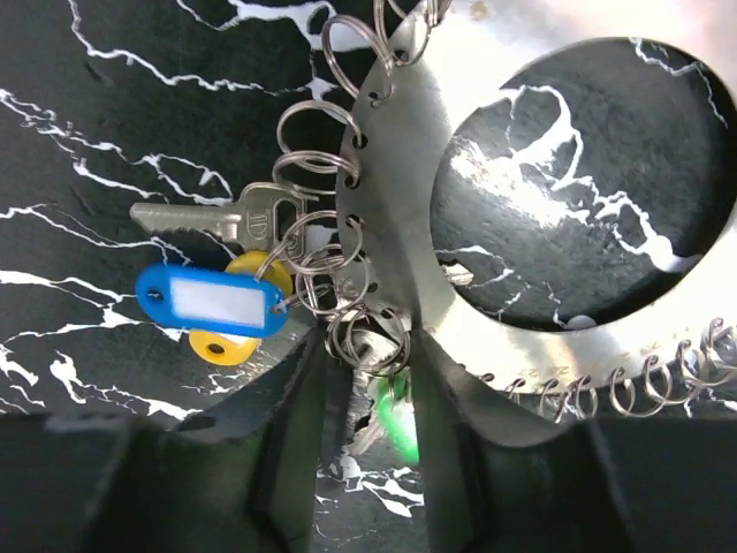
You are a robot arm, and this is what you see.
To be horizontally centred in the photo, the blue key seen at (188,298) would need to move right.
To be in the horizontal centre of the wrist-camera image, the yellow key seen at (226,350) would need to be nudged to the right.
